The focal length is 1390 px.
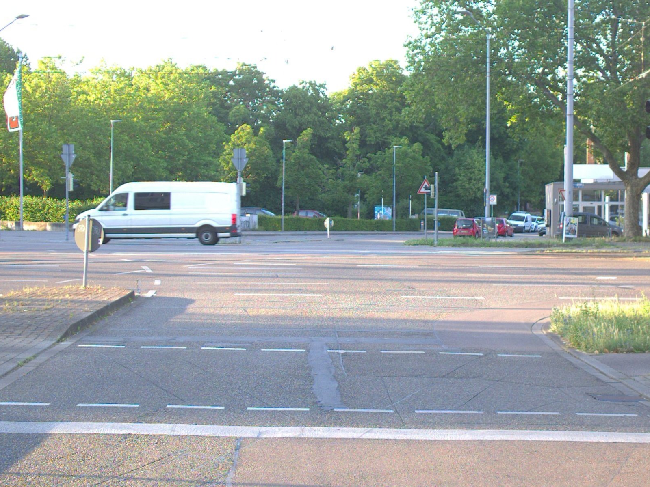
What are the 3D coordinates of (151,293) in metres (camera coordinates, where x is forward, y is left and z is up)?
(25.00, 3.12, -0.89)

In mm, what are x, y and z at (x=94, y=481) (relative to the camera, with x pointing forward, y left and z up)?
(8186, 1355, -1387)

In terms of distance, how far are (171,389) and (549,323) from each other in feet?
30.8

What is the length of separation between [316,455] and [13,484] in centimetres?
215

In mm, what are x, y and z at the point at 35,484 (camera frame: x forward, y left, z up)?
(8161, 1691, -1400)

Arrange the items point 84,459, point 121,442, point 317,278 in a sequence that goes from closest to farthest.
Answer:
point 84,459
point 121,442
point 317,278

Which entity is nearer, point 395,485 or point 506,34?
point 395,485

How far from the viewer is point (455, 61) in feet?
216

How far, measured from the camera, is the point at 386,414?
11394 mm

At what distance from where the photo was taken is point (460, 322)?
20529mm

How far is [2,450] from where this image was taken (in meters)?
9.22

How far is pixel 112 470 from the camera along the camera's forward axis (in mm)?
8565

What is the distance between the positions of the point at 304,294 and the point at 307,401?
13240 mm

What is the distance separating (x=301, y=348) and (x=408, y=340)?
1.87 meters

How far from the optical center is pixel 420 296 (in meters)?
25.7

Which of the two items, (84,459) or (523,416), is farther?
(523,416)

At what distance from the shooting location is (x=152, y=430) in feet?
33.4

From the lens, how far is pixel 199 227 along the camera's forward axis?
56141 mm

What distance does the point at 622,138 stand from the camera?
64.7 meters

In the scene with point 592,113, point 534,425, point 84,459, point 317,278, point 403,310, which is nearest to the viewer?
point 84,459

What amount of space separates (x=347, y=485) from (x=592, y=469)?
170cm

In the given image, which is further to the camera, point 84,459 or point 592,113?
point 592,113

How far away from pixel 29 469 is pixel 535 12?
58.2 meters
